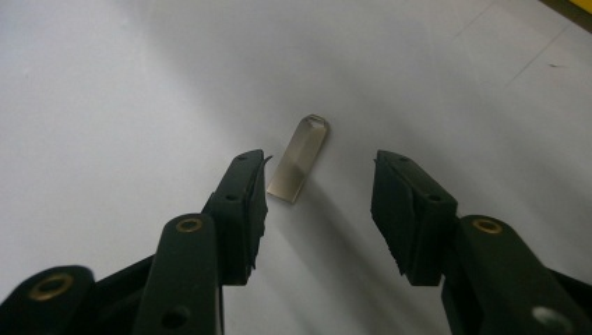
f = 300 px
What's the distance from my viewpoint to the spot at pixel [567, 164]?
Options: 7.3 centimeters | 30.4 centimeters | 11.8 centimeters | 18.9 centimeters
11.8 centimeters

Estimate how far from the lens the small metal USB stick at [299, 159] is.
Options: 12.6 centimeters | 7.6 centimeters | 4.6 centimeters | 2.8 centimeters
12.6 centimeters

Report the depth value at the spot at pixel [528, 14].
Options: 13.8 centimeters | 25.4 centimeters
13.8 centimeters

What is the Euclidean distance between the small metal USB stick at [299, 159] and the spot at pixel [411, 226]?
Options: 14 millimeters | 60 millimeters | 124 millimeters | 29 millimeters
60 millimeters

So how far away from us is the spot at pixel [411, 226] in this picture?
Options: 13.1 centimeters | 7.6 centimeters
7.6 centimeters

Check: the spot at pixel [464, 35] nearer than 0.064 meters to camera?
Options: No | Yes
No

